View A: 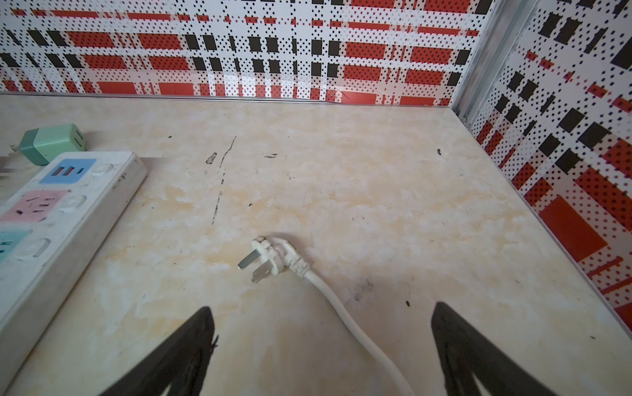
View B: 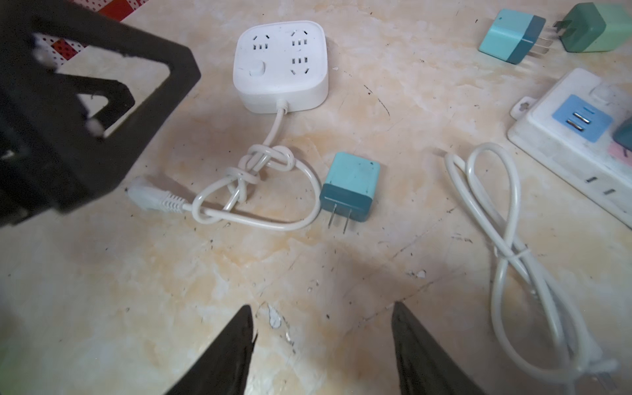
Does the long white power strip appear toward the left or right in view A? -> Left.
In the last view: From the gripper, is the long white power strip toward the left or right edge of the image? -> Right.
